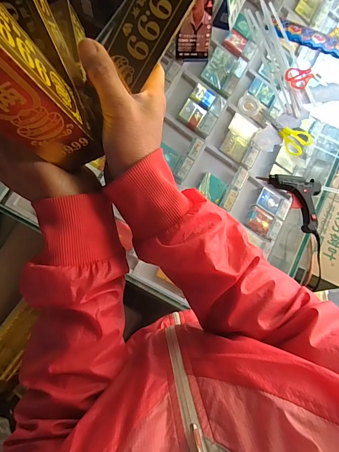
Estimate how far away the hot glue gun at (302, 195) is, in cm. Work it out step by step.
Opposite edges: (265, 177), (314, 234)
Actual size ≈ 14.5 cm
Size in pixels = √((314 - 265)² + (234 - 177)²) = 75 px
Focal length ≈ 300 px
Distance from the camera = focal length · actual size / size in pixels = 300 · 14.5 / 75 = 58.0 cm
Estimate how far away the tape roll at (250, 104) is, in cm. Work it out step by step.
Opposite edges: (239, 99), (258, 112)
Actual size ≈ 5.0 cm
Size in pixels = √((258 - 239)² + (112 - 99)²) = 23 px
Distance from the camera = focal length · actual size / size in pixels = 300 · 5.0 / 23 = 65.2 cm
